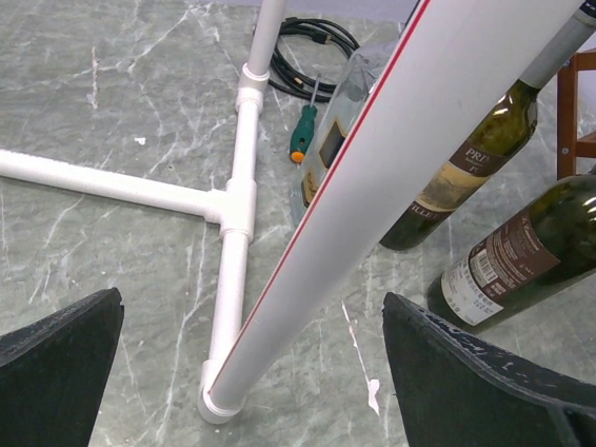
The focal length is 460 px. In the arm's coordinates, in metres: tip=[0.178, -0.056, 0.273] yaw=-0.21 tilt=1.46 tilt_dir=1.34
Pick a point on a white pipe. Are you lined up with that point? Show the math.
White pipe: at (476, 35)
Going straight down, the gripper lands at: (174, 440)
Error right in the picture ≈ 0.019 m
Error up in the picture ≈ 0.012 m
Picture right, in the arm's axes = (cos(yaw), sin(yaw)) = (cos(-0.21), sin(-0.21)) = (0.978, -0.208)
Picture up, in the arm's axes = (-sin(yaw), cos(yaw)) = (0.208, 0.978)
Move = error right × picture right + error up × picture up = 0.019 × (0.978, -0.208) + 0.012 × (0.208, 0.978) = (0.021, 0.008) m
Target = tip + move = (0.178, -0.056) + (0.021, 0.008) = (0.199, -0.048) m
Length of the move = √(0.021² + 0.008²) = 0.022 m
Lined up (within 0.02 m)? 0.022 ≥ 0.02, so no
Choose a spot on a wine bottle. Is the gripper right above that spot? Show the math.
Wine bottle: at (573, 232)
Going straight down, the gripper lands at: (174, 440)
Error right in the picture ≈ 0.261 m
Error up in the picture ≈ 0.129 m
Picture right, in the arm's axes = (cos(yaw), sin(yaw)) = (cos(-0.21), sin(-0.21)) = (0.978, -0.208)
Picture up, in the arm's axes = (-sin(yaw), cos(yaw)) = (0.208, 0.978)
Move = error right × picture right + error up × picture up = 0.261 × (0.978, -0.208) + 0.129 × (0.208, 0.978) = (0.282, 0.072) m
Target = tip + move = (0.178, -0.056) + (0.282, 0.072) = (0.460, 0.016) m
Length of the move = √(0.282² + 0.072²) = 0.291 m
Lined up (within 0.02 m)? 0.291 ≥ 0.02, so no
